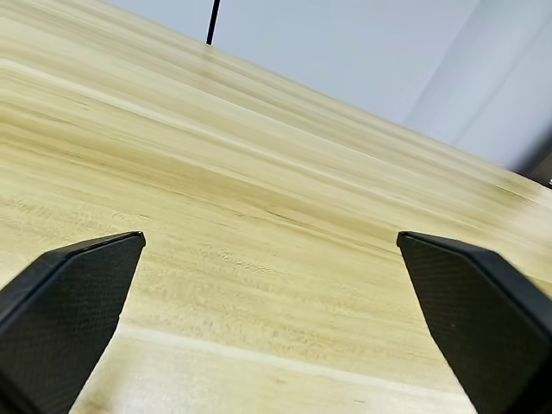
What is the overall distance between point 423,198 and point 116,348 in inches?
14.90

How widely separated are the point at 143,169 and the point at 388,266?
0.207m

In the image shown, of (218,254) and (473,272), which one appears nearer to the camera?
(473,272)

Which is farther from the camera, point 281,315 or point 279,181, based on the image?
point 279,181

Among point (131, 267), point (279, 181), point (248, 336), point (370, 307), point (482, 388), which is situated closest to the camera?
point (482, 388)

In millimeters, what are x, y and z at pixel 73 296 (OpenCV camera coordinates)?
(-49, 19, 64)

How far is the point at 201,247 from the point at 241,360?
71 mm

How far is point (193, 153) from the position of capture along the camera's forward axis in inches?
9.60

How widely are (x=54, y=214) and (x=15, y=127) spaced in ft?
0.335

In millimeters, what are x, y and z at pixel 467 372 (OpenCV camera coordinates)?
(47, 37, 64)

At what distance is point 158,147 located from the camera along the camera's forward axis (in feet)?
0.757

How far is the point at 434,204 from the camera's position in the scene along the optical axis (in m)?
0.357

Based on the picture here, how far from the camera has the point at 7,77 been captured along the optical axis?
0.233 m

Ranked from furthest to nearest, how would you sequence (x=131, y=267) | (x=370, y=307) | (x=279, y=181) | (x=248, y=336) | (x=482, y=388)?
(x=279, y=181) → (x=370, y=307) → (x=248, y=336) → (x=131, y=267) → (x=482, y=388)

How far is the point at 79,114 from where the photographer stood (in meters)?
0.228

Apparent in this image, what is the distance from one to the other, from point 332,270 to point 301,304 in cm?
4.3

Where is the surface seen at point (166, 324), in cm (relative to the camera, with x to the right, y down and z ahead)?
(-4.9, 4.7, 11.7)

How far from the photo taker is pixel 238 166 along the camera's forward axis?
0.838 ft

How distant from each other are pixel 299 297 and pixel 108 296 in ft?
0.341

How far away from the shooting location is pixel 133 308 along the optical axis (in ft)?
0.386

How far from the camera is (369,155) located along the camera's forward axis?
1.453 feet

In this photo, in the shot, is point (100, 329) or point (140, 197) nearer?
point (100, 329)

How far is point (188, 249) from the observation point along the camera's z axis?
15.6cm
